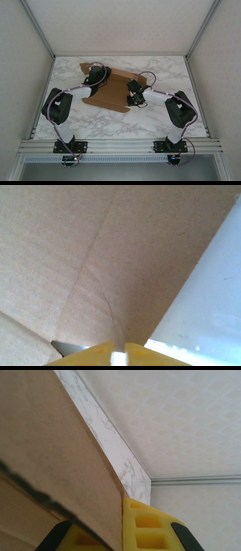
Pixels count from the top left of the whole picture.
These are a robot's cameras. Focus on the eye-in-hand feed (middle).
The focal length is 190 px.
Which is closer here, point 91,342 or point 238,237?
point 238,237

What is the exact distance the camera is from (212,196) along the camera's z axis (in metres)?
0.083

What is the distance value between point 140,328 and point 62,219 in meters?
0.073

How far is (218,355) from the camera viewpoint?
0.315 feet

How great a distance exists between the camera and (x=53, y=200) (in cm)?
10.0

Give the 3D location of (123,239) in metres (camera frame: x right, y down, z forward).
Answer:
(0.002, -0.018, 0.095)

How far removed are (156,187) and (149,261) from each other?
0.035m

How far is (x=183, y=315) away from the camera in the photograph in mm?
96

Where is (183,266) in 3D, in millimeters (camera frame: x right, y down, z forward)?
(31, -4, 90)

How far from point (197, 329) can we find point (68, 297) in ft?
0.238

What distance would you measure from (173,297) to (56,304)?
2.63 inches

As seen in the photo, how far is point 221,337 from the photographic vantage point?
9.4cm

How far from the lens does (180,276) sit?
9.1 cm

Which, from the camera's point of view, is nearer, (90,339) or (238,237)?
(238,237)

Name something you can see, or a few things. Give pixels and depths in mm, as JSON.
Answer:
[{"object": "paper box", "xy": [86, 249], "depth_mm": 101}]

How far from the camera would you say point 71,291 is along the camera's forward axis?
0.106m

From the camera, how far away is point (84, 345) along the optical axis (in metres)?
0.108
